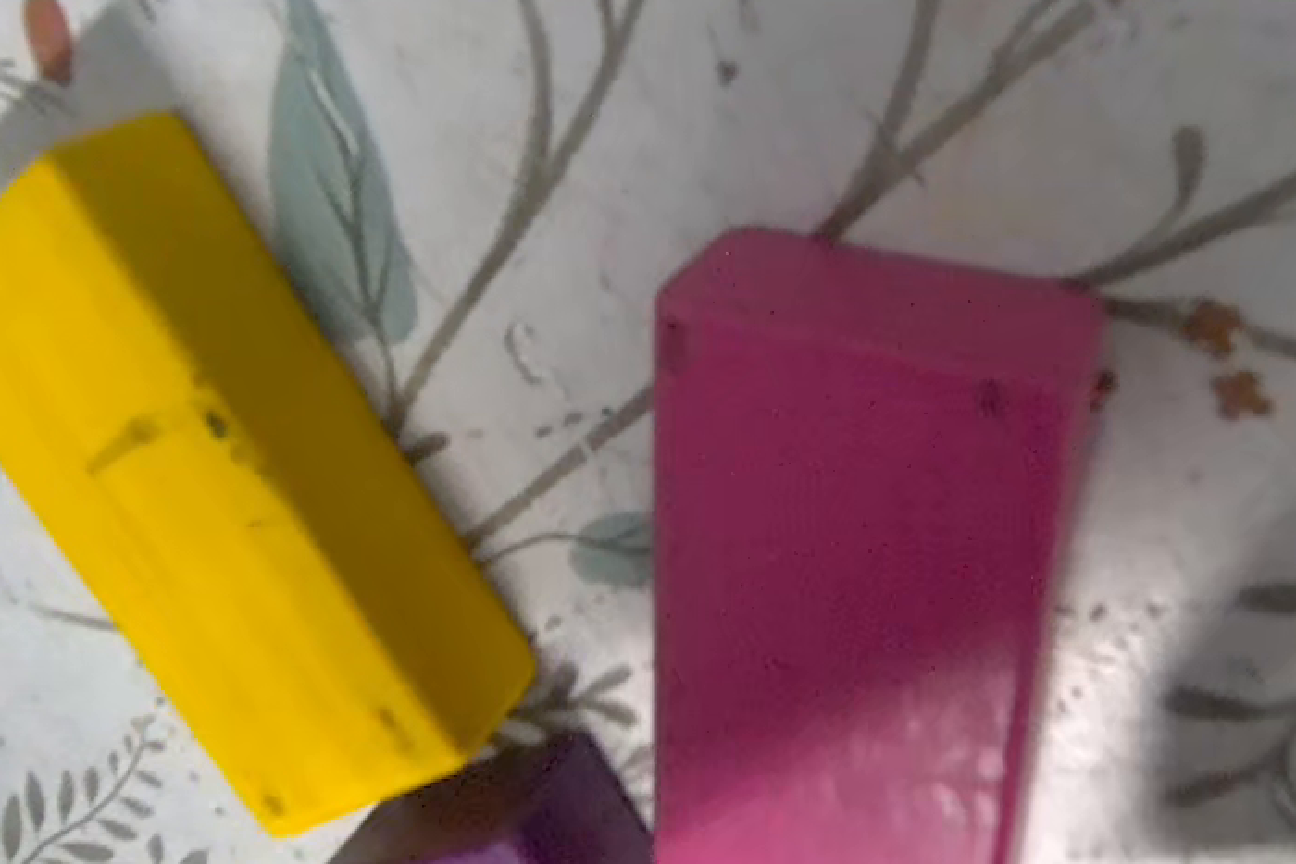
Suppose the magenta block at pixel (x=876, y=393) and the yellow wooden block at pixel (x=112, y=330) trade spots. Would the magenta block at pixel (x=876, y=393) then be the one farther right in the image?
no

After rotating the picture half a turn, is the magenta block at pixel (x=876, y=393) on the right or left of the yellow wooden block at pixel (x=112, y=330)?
left

